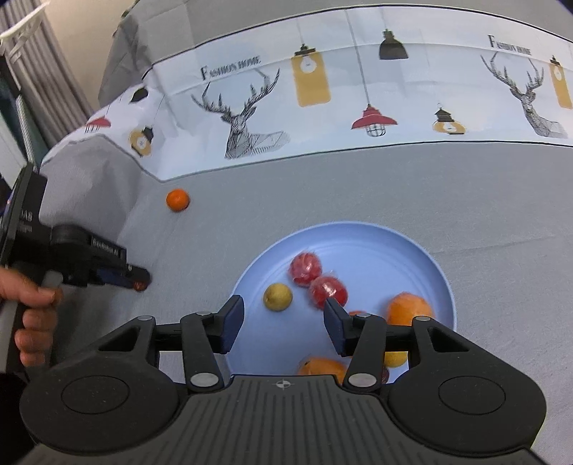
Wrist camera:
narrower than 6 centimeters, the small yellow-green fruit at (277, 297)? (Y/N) Y
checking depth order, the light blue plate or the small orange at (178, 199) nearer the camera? The light blue plate
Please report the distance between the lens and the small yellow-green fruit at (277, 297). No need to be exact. Approx. 24 centimeters
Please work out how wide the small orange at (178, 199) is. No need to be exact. Approx. 4 centimeters
